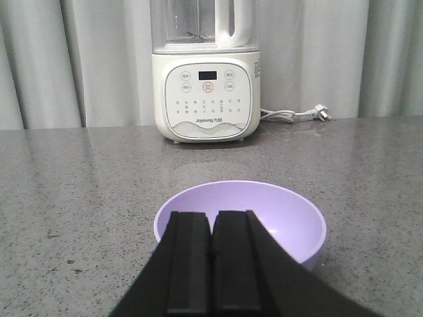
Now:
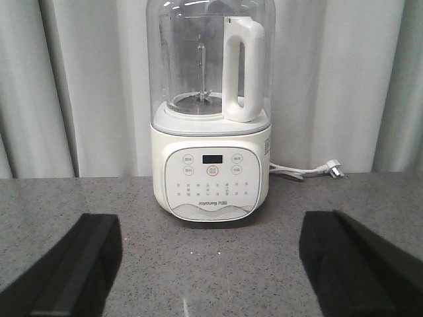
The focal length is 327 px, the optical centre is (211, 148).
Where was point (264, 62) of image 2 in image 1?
out of view
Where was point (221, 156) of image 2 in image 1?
[215, 72]
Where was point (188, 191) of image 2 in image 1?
[186, 108]
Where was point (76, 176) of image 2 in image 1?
[83, 127]
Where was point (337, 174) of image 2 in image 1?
[325, 115]
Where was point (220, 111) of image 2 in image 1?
[213, 41]
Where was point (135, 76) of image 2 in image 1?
[138, 27]
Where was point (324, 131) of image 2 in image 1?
[311, 78]
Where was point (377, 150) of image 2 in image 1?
[362, 98]
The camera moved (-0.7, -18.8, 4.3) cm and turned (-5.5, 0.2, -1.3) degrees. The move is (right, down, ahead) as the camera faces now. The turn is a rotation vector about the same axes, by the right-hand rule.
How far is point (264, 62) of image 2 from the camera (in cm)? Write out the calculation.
In image 1: out of view, so can't triangulate
Estimated depth ~ 48.0 cm
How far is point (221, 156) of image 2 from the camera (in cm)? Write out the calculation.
In image 1: (215, 72)
Lens distortion: small
With the camera's turn undone = (215, 72) rotated by (5.5, -0.2, 1.3) degrees = (216, 38)
Parallax in y = 38 - 156 = -118 px
Pixels from centre = 38 - 148 = -110 px
Depth = (focal length * move down - pixels from centre * move ahead) / parallax = (327 * (-18.8) - (-110) * 4.3) / (-118) = (-6147.6 - (-473)) / (-118) = -5674.6 / (-118) = 48.1 cm
